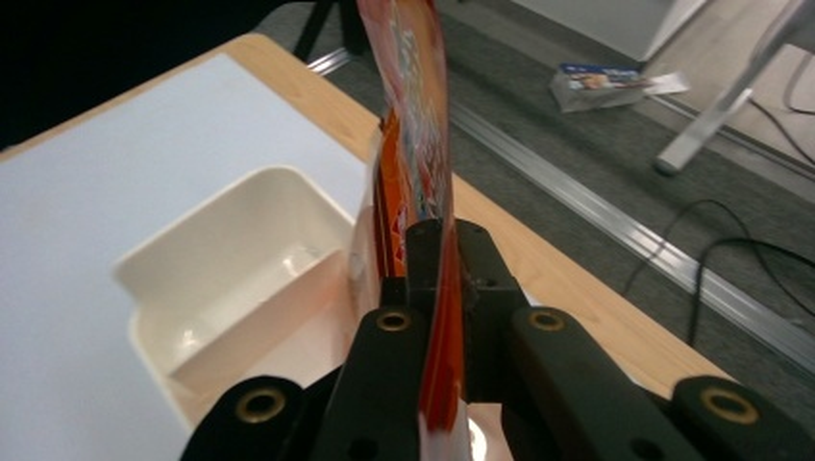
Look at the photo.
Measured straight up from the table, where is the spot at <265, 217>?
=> It's 2.3 inches up.
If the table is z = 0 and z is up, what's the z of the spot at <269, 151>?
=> It's 0.0 inches up.
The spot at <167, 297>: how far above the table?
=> Its height is 2.0 inches.
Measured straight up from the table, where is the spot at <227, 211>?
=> It's 3.3 inches up.
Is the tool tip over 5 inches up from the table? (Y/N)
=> Y
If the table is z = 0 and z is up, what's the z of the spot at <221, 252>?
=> Its height is 2.2 inches.
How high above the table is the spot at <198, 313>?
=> Its height is 0.7 inches.
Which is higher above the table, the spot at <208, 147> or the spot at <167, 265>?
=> It's the spot at <167, 265>.
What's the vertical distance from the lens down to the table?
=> The camera is at 12.4 inches.
